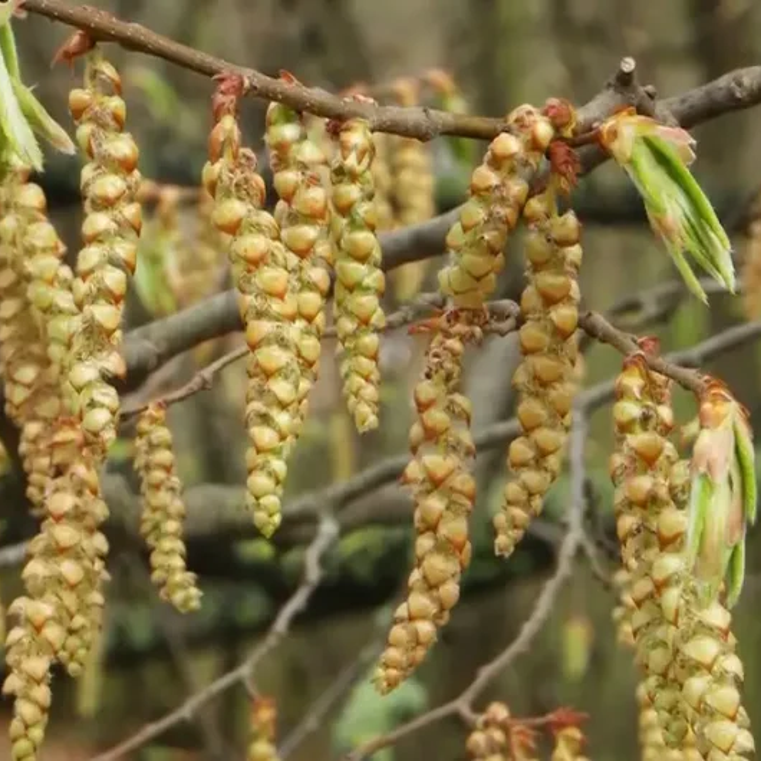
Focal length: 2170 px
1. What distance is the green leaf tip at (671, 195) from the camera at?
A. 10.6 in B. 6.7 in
A. 10.6 in
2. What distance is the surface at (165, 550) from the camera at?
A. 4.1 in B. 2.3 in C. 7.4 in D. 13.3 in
D. 13.3 in
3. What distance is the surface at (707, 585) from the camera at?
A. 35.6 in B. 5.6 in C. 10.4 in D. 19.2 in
C. 10.4 in
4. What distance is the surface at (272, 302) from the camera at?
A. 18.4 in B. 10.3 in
B. 10.3 in
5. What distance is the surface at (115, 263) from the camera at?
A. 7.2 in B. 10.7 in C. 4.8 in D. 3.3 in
B. 10.7 in
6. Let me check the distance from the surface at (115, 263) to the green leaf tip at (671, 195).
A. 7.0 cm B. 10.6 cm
A. 7.0 cm
